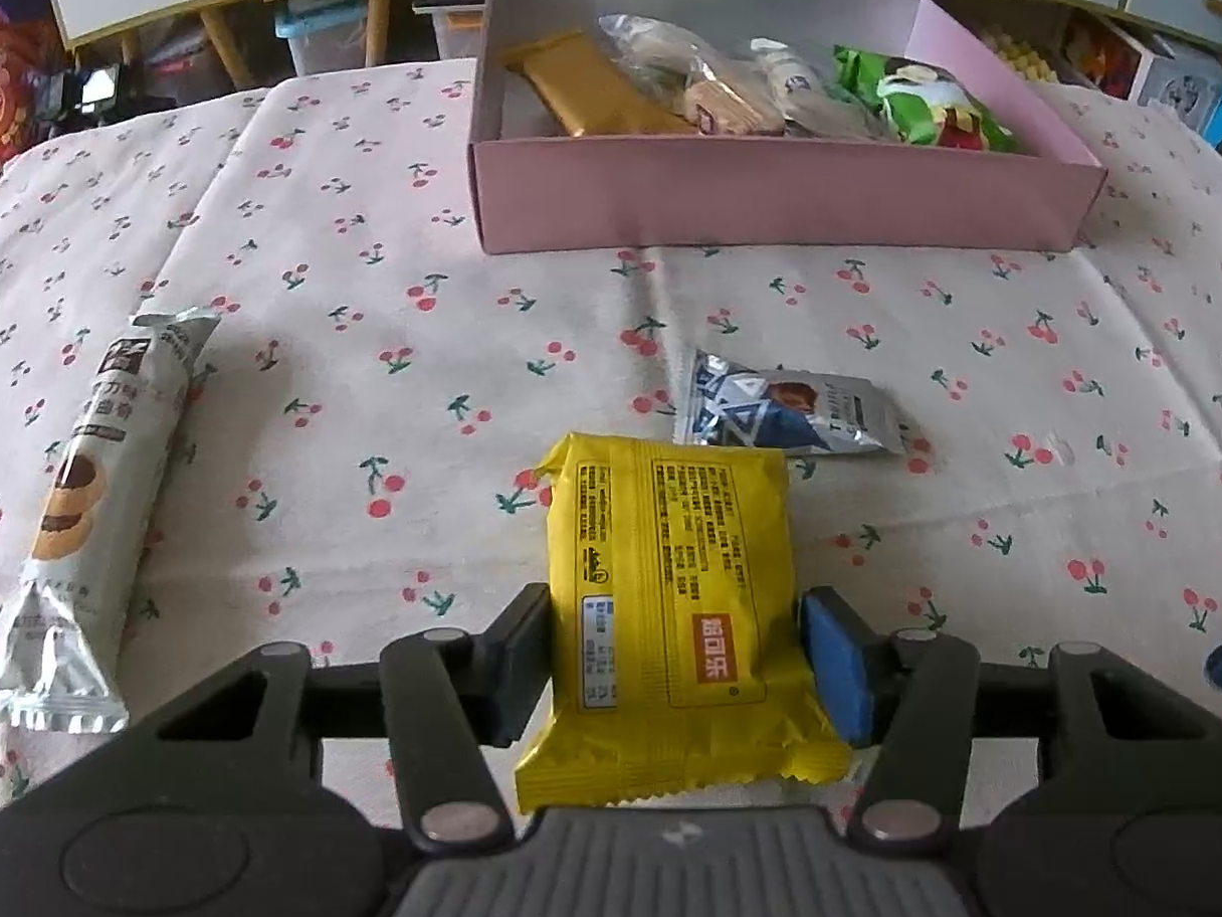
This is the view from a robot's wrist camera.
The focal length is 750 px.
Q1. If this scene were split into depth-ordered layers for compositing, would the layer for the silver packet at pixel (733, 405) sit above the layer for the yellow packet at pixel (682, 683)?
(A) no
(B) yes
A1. A

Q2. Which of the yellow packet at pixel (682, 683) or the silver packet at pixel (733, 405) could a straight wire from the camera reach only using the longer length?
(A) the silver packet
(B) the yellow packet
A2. A

